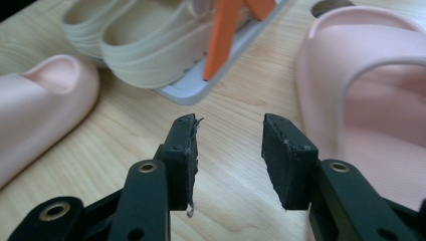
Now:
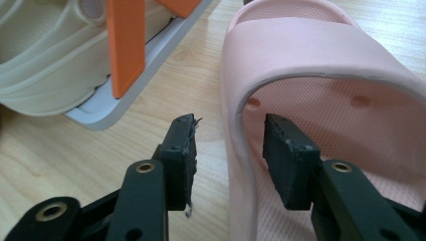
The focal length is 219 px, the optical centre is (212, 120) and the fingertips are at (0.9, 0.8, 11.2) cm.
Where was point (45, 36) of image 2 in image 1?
[165, 24]
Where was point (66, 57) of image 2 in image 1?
[175, 42]
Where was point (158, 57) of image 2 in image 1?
[238, 51]
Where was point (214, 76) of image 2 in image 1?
[287, 71]
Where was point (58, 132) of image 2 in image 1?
[150, 103]
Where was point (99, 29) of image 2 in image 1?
[199, 23]
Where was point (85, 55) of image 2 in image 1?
[186, 43]
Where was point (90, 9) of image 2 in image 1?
[199, 6]
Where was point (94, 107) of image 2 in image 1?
[185, 86]
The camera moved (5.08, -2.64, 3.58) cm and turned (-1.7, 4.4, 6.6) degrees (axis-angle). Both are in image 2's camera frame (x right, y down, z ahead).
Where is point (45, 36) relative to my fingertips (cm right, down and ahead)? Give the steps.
In image 1: (165, 24)
Lens distortion: small
With the camera's turn undone = (165, 24) rotated by (1.7, -4.4, -6.6) degrees = (135, 21)
Disparity in x = 135 - 45 = 90 px
Pixels from centre = 135 - 212 = -77 px
Depth = (focal length · move right - pixels from centre · move ahead) / disparity = (219 · 5.08 - (-77) · 3.58) / 90 = (1112.52 - (-275.66)) / 90 = 1388.18 / 90 = 15.4 cm
Right of the camera = (x - centre x) · depth / focal length = (45 - 212) · 15.4 / 219 = -11.7 cm
Down from the camera = (y - centre y) · depth / focal length = (36 - 120) · 15.4 / 219 = -5.9 cm
Offset = (right, down, depth) - fingertips = (-11.7, -5.9, 15.4) - (0.9, 0.8, 11.2) = (-12.6, -6.7, 4.2) cm
Would the fingertips close on that exact spot? no
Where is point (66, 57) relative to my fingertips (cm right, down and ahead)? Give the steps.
In image 1: (175, 42)
Lens distortion: small
With the camera's turn undone = (175, 42) rotated by (1.7, -4.4, -6.6) degrees = (148, 39)
Disparity in x = 148 - 66 = 82 px
Pixels from centre = 148 - 212 = -64 px
Depth = (focal length · move right - pixels from centre · move ahead) / disparity = (219 · 5.08 - (-64) · 3.58) / 82 = (1112.52 - (-229.12)) / 82 = 1341.64 / 82 = 16.4 cm
Right of the camera = (x - centre x) · depth / focal length = (66 - 212) · 16.4 / 219 = -10.9 cm
Down from the camera = (y - centre y) · depth / focal length = (57 - 120) · 16.4 / 219 = -4.7 cm
Offset = (right, down, depth) - fingertips = (-10.9, -4.7, 16.4) - (0.9, 0.8, 11.2) = (-11.8, -5.5, 5.2) cm
Would the fingertips close on that exact spot? no
